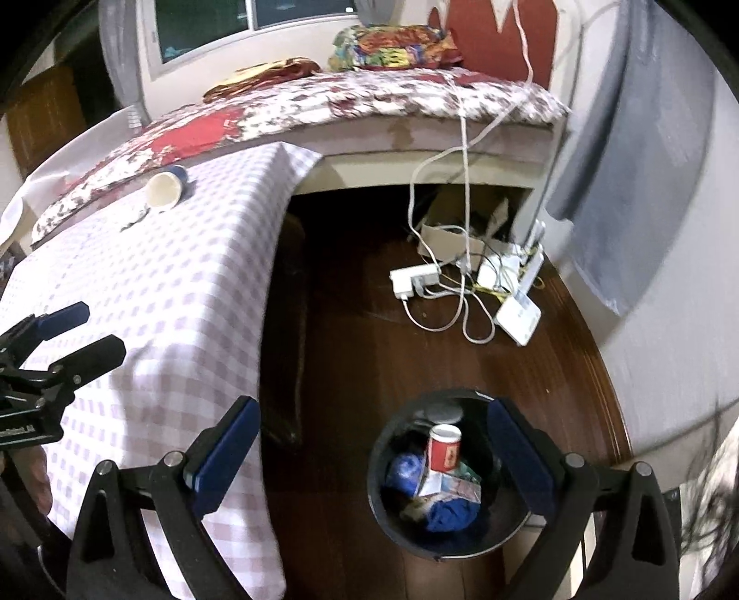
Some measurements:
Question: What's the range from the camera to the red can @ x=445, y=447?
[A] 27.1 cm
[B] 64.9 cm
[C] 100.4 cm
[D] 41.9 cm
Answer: [D]

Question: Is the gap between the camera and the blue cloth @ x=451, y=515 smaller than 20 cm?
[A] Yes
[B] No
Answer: [B]

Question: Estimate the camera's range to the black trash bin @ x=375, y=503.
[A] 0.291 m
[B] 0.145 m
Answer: [A]

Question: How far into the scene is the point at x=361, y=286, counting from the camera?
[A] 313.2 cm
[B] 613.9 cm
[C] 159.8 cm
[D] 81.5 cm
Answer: [D]

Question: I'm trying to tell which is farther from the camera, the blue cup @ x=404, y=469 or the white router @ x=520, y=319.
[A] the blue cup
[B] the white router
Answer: [B]

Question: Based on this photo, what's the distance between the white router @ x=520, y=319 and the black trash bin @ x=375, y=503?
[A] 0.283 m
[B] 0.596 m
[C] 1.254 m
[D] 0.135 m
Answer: [B]

